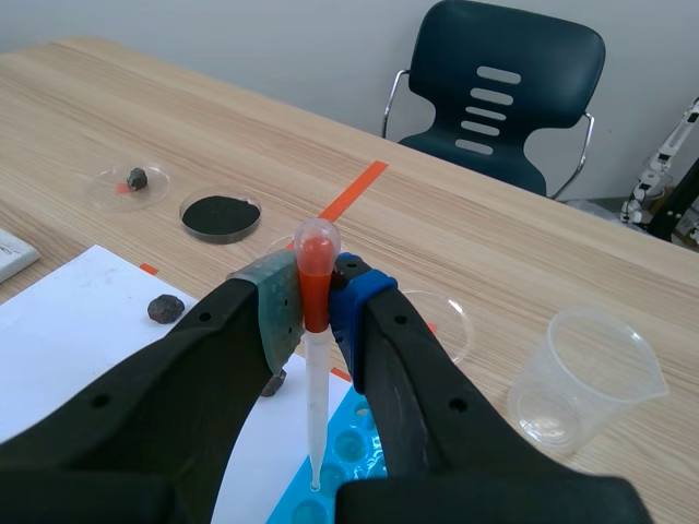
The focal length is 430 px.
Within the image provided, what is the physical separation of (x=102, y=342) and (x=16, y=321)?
78 mm

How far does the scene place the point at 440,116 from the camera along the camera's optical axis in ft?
3.955

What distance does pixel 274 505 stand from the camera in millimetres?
286

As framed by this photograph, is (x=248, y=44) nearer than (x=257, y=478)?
No

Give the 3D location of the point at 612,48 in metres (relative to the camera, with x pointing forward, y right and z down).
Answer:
(1.295, 0.786, -0.651)

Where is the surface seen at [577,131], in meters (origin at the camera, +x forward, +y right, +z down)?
(1.495, 0.780, -0.454)

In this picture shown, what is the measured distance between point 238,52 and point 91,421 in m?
1.308

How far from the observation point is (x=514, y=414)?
0.344 meters

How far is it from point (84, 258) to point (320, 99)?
1.025 meters

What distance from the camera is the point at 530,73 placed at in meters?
1.036

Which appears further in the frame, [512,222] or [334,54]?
[334,54]

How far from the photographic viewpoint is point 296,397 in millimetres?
342

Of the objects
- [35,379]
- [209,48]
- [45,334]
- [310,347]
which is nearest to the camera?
[310,347]

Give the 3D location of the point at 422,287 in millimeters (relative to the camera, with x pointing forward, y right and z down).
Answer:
(442, 68, 29)

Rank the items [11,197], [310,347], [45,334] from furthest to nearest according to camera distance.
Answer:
[11,197] → [45,334] → [310,347]

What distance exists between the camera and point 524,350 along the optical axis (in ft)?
1.316

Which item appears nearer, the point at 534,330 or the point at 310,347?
the point at 310,347

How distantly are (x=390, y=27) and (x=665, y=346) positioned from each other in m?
1.057

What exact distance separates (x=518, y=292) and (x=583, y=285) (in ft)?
0.274

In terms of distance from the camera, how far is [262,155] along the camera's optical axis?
0.582 m

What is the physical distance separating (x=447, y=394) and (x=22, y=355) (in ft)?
1.306

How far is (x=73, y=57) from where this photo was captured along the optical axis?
72.8cm

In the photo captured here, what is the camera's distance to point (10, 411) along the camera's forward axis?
0.309 meters
